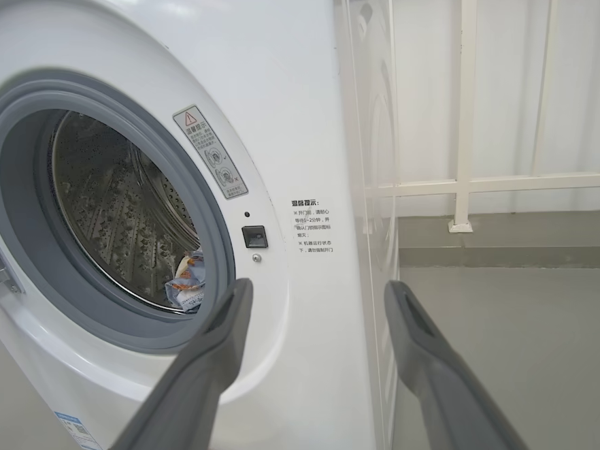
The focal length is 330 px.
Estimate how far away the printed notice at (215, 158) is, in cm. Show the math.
Real size ≈ 8.2 cm
Edge pixels: (184, 109), (239, 195)
Size in the image = √((239 - 184)² + (195 - 109)²) = 102 px
Depth = focal length · real size / size in the image = 330 · 8.2 / 102 = 26.5 cm
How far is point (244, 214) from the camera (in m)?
0.30
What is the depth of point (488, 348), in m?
0.71
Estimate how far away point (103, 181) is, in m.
0.61
